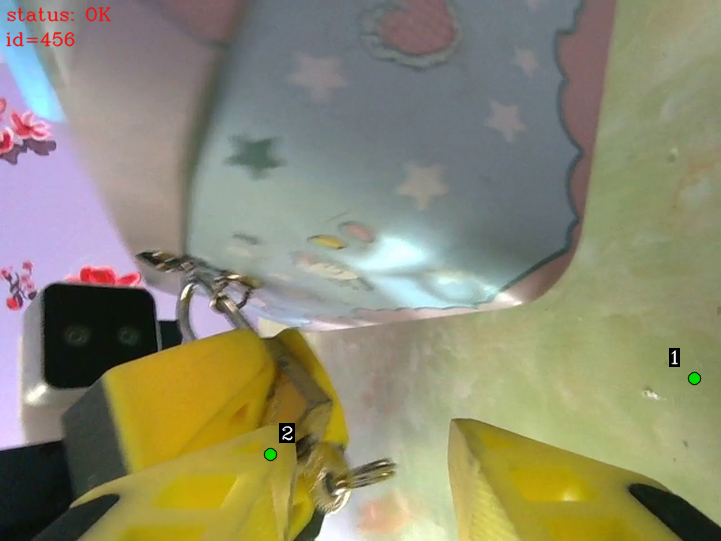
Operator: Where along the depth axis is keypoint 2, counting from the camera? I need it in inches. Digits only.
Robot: 3.0
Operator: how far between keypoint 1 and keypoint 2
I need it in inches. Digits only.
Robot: 3.6
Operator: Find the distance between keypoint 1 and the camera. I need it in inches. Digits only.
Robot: 3.7
